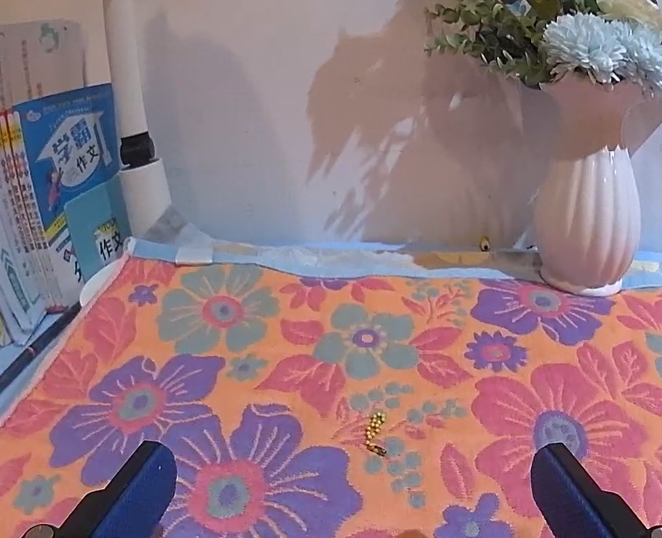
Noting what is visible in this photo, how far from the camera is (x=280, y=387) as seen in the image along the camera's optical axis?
0.773 feet

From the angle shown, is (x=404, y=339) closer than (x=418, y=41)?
Yes

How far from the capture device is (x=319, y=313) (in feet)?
0.993

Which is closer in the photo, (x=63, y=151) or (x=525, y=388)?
(x=525, y=388)

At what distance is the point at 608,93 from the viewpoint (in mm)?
234

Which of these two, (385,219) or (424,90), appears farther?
(385,219)

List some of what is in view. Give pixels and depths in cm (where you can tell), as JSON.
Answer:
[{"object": "large orange floral towel", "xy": [369, 359], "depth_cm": 25.3}, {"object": "pen", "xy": [28, 355], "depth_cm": 28.7}, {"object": "lamp post", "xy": [132, 136], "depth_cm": 36.7}, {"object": "small gold bead chain", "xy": [377, 430]}]

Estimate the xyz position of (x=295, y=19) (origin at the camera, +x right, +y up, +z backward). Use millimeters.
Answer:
(-36, 240, -361)

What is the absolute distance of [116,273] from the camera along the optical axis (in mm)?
347

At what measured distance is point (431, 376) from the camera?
0.768 ft

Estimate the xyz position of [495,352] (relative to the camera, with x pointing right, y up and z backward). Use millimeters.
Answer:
(102, -50, -247)

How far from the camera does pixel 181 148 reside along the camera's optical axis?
1.413ft

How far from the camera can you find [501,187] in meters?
0.396

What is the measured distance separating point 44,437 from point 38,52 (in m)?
0.375

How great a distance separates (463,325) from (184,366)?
18.7 centimetres

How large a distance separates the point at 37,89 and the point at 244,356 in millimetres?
358

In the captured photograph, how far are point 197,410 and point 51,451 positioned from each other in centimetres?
9.5

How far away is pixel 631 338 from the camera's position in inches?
9.45
